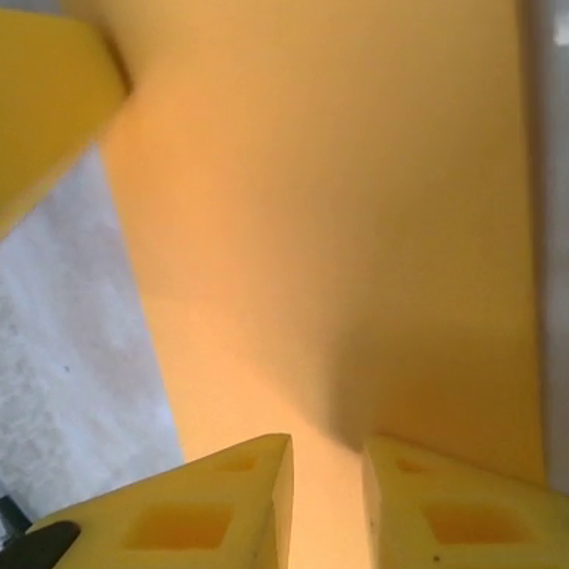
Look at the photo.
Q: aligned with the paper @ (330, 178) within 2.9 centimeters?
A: no
